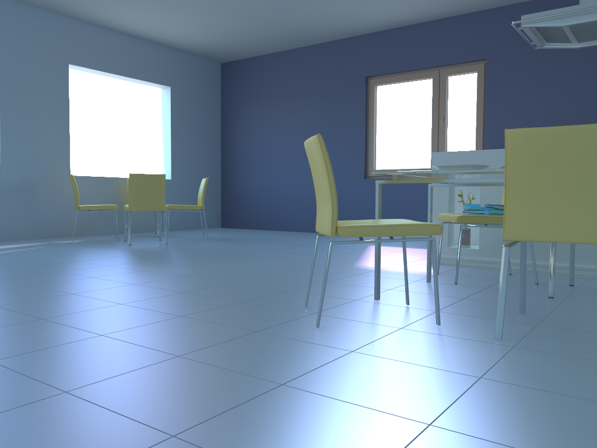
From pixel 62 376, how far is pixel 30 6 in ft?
17.9

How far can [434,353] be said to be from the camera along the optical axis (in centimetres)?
157

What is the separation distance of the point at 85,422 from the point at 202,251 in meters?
3.47

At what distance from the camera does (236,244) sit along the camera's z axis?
16.9ft

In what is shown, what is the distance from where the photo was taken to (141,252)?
4.36 metres

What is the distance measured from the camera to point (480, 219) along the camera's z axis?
283cm

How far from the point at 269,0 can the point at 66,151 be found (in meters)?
2.83

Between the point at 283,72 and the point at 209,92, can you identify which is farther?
the point at 209,92

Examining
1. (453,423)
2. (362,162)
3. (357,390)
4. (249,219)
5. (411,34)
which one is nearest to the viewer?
(453,423)

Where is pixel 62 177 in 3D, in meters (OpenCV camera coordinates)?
(-2.68, -0.53, 5.88)

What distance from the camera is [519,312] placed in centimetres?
210

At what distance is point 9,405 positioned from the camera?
1.17 metres

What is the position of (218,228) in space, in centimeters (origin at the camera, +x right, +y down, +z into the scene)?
(-122, 7, 785)

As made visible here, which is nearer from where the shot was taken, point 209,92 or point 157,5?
point 157,5

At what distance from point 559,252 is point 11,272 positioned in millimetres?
3410

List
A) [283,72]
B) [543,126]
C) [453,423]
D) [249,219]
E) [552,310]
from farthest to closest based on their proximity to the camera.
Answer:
[249,219] → [283,72] → [543,126] → [552,310] → [453,423]

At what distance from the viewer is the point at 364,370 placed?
1420 millimetres

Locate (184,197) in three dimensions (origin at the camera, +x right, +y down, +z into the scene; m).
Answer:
(-1.62, -0.38, 7.36)

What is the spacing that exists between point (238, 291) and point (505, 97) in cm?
415

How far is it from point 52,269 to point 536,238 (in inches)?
114

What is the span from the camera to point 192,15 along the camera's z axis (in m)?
5.78

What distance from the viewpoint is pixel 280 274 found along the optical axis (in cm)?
318

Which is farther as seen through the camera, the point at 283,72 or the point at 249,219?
the point at 249,219
